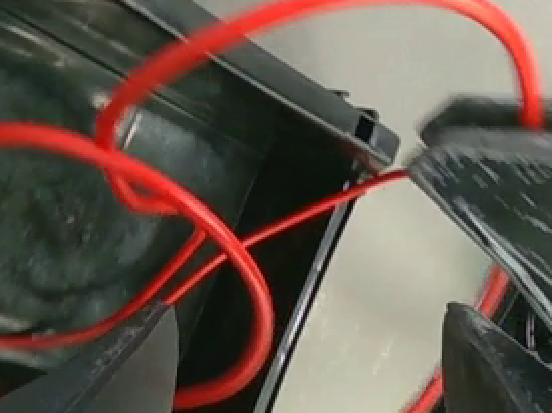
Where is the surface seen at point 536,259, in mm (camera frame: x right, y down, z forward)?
(48, 10, 143)

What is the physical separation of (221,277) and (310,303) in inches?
1.47

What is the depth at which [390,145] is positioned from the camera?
23.4 centimetres

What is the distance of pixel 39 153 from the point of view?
246 mm

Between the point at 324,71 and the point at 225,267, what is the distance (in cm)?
8.8

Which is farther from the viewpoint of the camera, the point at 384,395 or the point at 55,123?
the point at 384,395

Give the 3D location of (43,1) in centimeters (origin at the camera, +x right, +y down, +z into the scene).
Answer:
(-5.7, -5.0, 19.5)

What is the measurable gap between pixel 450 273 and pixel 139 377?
296 millimetres

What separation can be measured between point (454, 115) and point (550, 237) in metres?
0.028

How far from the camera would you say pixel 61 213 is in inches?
10.02

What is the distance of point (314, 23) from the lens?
30.7 cm

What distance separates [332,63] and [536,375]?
0.752 feet

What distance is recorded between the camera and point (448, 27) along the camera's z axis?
356 mm

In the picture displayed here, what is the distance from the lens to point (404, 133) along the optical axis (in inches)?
13.82

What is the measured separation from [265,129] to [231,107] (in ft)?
0.071

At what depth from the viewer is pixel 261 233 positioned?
26.3 centimetres

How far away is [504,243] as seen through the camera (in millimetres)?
144

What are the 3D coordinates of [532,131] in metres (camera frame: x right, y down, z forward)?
(0.044, -0.013, 0.133)

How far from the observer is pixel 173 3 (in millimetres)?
179
